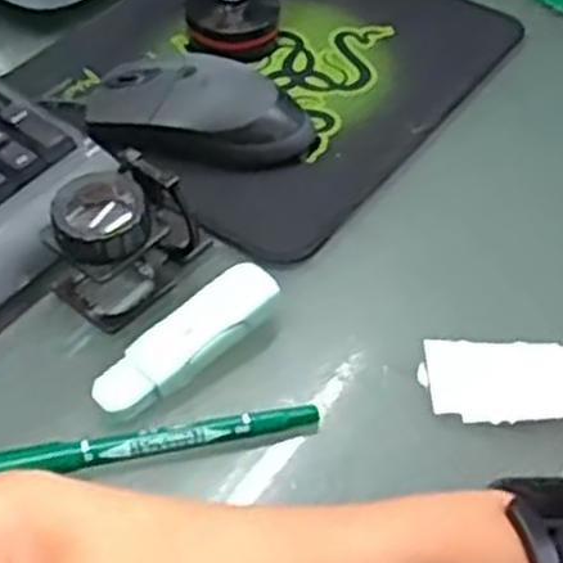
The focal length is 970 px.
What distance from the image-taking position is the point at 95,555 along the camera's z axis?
0.675 ft

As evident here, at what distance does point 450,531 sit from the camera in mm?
235

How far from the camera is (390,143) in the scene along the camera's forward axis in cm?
50.4

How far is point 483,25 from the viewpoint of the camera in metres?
0.58

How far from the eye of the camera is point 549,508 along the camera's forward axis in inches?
9.76

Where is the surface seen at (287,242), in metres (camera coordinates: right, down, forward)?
(0.003, -0.018, 0.448)

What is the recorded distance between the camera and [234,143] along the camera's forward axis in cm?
47.9

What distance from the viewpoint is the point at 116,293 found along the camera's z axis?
17.06 inches

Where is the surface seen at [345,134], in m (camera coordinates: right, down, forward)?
(0.034, -0.078, 0.507)

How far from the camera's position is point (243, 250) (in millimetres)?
447

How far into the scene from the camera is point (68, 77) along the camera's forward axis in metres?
0.53

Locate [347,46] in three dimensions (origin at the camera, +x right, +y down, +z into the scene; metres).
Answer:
(0.039, -0.137, 0.558)
